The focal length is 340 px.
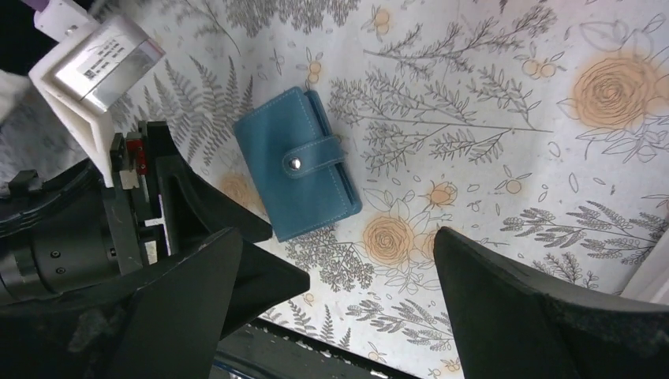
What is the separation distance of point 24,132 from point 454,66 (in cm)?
49.4

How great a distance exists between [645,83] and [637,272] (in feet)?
0.374

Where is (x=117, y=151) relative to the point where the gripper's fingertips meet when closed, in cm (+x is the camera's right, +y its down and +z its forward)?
(-10.3, -3.8, 1.0)

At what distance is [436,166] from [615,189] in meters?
0.109

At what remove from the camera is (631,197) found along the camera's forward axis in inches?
8.17

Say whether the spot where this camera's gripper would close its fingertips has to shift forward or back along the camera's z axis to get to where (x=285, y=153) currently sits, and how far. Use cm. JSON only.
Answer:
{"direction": "forward", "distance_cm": 10.8}

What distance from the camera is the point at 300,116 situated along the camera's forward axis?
253mm

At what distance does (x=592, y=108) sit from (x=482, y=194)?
0.082 metres

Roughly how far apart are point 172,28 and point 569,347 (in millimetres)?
360

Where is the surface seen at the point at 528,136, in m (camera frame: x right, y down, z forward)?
(0.125, -0.038, 0.222)

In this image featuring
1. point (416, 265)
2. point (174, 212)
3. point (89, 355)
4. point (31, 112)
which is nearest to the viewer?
point (89, 355)

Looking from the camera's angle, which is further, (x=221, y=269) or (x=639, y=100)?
(x=639, y=100)

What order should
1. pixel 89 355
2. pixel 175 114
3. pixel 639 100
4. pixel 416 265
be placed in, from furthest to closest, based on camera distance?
pixel 175 114, pixel 416 265, pixel 639 100, pixel 89 355

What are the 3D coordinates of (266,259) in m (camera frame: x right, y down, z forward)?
(-0.041, 0.038, 0.196)

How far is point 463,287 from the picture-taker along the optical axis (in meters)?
0.116

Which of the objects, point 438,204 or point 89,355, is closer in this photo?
point 89,355

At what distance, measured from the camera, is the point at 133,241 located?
0.164 m

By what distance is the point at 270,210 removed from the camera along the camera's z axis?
10.79 inches

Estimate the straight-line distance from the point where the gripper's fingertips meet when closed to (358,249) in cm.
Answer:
13.3

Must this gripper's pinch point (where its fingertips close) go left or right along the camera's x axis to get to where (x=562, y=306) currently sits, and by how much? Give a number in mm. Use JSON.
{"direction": "right", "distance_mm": 45}

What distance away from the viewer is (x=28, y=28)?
0.826ft

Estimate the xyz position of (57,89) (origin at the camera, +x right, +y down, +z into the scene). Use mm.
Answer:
(-114, -42, 138)

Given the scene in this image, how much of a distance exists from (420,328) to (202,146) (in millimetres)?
249

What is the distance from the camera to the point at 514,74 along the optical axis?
219mm

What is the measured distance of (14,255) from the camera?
15.2 centimetres

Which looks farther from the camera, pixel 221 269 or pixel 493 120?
pixel 493 120

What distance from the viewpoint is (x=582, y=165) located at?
21.4 centimetres
